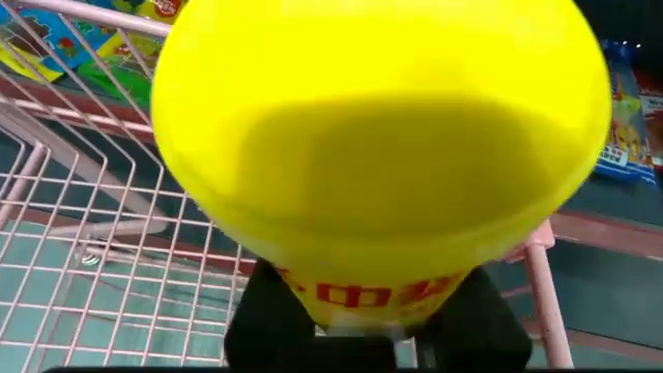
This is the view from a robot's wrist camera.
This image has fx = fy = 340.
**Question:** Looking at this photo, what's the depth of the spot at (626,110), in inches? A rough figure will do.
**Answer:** 17 inches

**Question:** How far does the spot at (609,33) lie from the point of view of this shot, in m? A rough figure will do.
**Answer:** 0.48 metres

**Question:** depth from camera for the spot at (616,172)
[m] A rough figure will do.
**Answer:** 0.40 metres

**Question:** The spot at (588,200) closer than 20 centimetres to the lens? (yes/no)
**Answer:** No

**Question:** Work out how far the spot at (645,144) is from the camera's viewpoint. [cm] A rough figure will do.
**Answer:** 42 centimetres

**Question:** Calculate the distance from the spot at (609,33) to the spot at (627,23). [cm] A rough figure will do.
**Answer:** 2 centimetres

